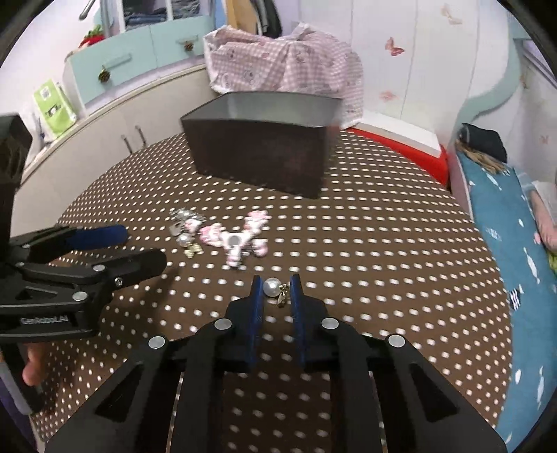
Prompt: Find which of pixel (204, 142) and pixel (135, 262) lies farther from the camera.
Response: pixel (204, 142)

Prompt: How far back from the lens is pixel (376, 190)? Answer in inches.
Response: 7.5 in

Prompt: closer one? pixel (343, 64) / pixel (137, 130)
Response: pixel (137, 130)

